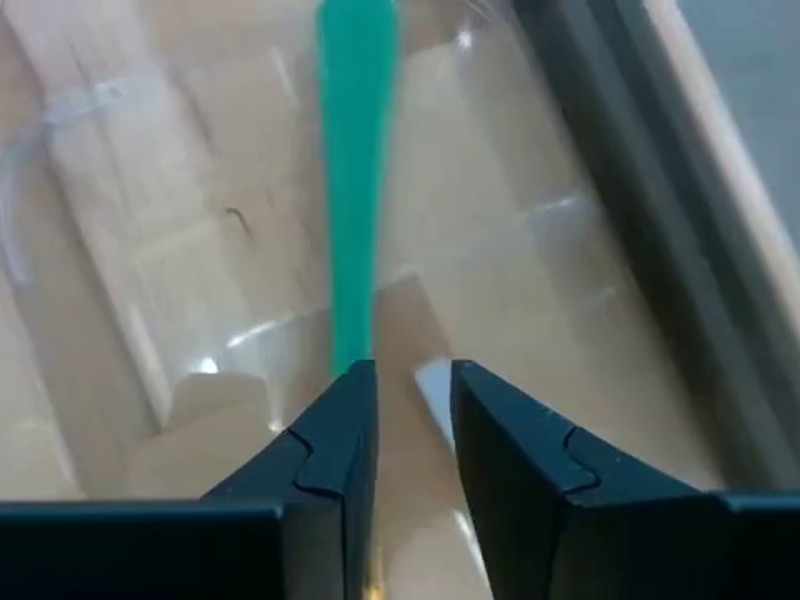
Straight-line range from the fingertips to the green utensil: 7.4 centimeters.
